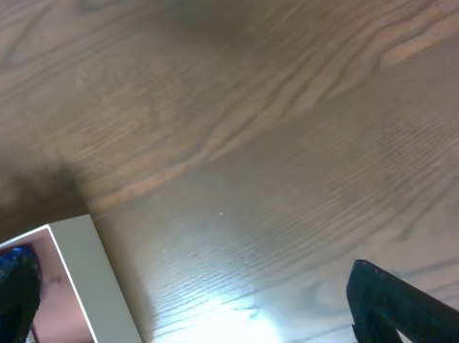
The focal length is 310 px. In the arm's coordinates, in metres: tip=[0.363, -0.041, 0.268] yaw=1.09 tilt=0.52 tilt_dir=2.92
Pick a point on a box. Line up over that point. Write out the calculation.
Box: pixel (92, 295)
Going straight down, the gripper lands at: (227, 215)
Gap right in the picture ≈ -0.138 m
Gap up in the picture ≈ -0.082 m
Picture right, in the arm's axes = (cos(yaw), sin(yaw)) = (cos(1.09), sin(1.09)) = (0.462, 0.887)
Picture up, in the arm's axes = (-sin(yaw), cos(yaw)) = (-0.887, 0.462)
Move = gap right × picture right + gap up × picture up = -0.138 × (0.462, 0.887) + (-0.082) × (-0.887, 0.462) = (0.009, -0.160) m
New position = tip + move = (0.363, -0.041) + (0.009, -0.160) = (0.372, -0.201) m
Length of the move = √(0.009² + (-0.160)²) = 0.160 m
Lined up to begin with (within 0.02 m)? 0.160 ≥ 0.02, so no
